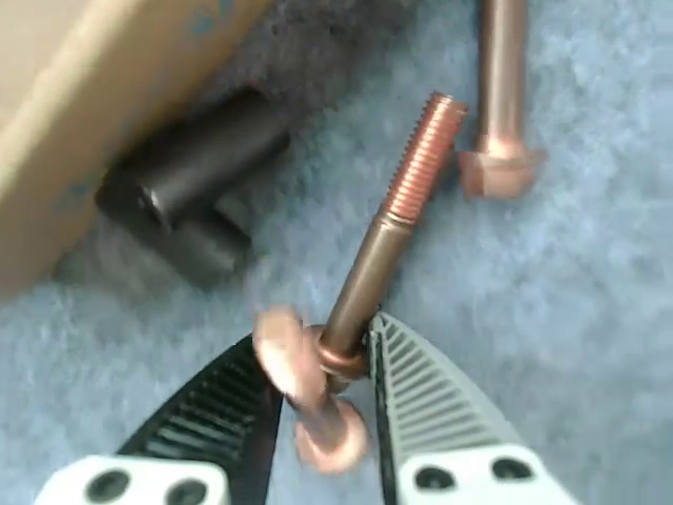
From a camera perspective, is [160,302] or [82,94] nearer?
[82,94]

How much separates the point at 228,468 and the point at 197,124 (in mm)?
74

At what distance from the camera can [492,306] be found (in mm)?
139

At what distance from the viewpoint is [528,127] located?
0.12m

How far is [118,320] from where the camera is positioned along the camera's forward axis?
5.81 inches

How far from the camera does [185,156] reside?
4.17 inches

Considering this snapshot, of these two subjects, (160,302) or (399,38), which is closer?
(399,38)

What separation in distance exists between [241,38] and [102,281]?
8.2 cm

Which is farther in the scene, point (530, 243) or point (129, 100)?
point (530, 243)

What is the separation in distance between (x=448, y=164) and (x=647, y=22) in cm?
5.8

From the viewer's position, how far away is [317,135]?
128mm

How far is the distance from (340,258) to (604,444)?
0.10 meters

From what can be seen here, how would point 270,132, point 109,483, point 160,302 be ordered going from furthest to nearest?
point 160,302 > point 270,132 > point 109,483

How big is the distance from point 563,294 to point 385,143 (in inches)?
2.62

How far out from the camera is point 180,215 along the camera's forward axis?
0.11 m

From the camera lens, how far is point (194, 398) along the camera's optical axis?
0.10 m

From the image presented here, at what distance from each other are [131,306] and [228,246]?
46mm

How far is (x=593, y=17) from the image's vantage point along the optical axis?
11.6cm

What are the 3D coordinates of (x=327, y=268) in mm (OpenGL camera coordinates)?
(-2, -5, -139)

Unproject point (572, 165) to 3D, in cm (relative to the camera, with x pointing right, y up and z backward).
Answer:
(6.3, 2.3, -12.6)

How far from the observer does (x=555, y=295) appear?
0.448ft

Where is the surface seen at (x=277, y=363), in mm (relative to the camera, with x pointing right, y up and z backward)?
(-13, -24, -104)

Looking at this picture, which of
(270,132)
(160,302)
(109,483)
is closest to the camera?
(109,483)
